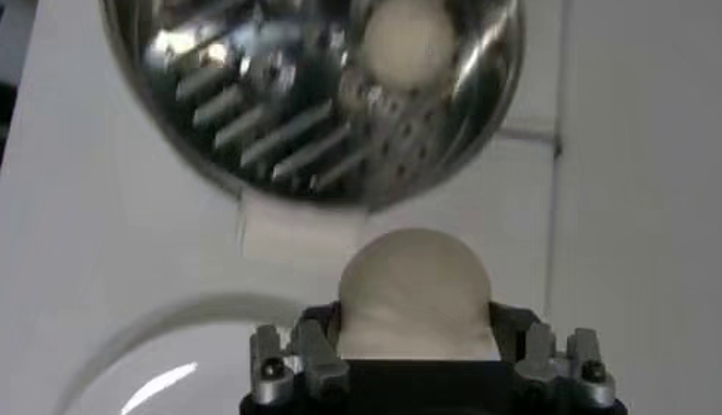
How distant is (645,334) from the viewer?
0.581m

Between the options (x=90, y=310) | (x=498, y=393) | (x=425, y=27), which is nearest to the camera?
(x=498, y=393)

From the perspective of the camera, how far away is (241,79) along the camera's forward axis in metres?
0.391

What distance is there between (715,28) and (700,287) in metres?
0.370

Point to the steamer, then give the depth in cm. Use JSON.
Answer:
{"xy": [250, 89], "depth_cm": 39.2}

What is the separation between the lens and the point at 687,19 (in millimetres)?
642

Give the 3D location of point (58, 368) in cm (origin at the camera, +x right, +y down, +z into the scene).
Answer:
(-28.7, 15.3, 47.9)

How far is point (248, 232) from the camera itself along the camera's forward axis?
331mm

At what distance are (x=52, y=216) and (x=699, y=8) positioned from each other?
33.45 inches

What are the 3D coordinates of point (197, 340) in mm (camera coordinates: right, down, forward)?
(-159, 129, 484)

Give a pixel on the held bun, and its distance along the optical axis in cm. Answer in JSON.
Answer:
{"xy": [414, 293], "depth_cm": 21.8}

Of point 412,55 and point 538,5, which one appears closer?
point 412,55

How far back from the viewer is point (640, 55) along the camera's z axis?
2.036 feet

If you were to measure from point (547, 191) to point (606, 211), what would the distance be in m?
0.080

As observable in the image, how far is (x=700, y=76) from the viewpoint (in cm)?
63.8

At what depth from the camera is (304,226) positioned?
12.98 inches

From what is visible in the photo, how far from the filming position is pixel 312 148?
0.397 meters

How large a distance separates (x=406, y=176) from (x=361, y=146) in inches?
2.19
